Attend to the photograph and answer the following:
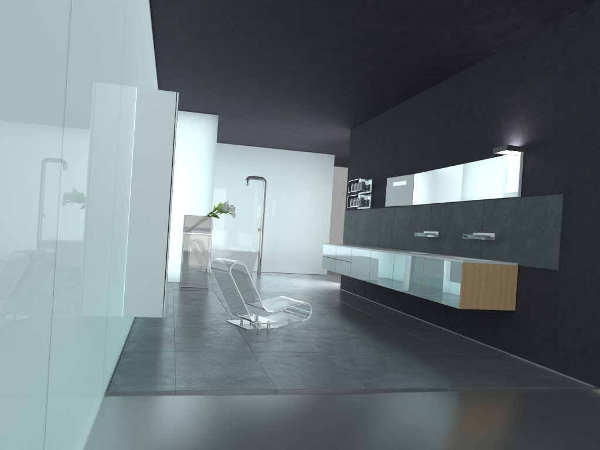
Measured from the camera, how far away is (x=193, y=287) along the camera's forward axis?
10.7 m

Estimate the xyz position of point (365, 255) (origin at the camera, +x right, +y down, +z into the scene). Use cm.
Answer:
(111, 32, 886)

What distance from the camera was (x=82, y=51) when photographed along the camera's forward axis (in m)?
2.18

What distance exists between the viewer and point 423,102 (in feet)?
28.6

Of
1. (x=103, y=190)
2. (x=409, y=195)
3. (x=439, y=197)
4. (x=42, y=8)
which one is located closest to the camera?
(x=42, y=8)

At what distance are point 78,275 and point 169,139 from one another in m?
2.91

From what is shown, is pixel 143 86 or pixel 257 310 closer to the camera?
pixel 143 86

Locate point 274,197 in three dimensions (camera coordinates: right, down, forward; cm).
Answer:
(-78, -119, 1582)

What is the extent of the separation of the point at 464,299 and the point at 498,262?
1.98 feet

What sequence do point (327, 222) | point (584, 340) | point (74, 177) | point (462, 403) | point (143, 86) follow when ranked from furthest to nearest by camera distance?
point (327, 222) > point (143, 86) > point (584, 340) > point (462, 403) > point (74, 177)

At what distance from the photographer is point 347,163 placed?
710 inches

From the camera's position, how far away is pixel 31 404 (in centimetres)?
169

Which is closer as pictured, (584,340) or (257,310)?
(584,340)

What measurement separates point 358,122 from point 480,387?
7.87 meters

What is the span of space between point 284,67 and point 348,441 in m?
6.09

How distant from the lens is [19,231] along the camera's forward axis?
1.43 metres

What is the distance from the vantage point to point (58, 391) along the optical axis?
213 cm

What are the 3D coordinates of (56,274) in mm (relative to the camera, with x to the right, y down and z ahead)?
(-910, 143, 1941)

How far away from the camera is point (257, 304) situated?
6798mm

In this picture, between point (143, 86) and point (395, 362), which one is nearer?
point (395, 362)

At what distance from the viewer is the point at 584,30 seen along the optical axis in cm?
532

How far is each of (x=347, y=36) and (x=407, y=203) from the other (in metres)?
3.35

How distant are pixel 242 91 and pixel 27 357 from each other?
27.8ft
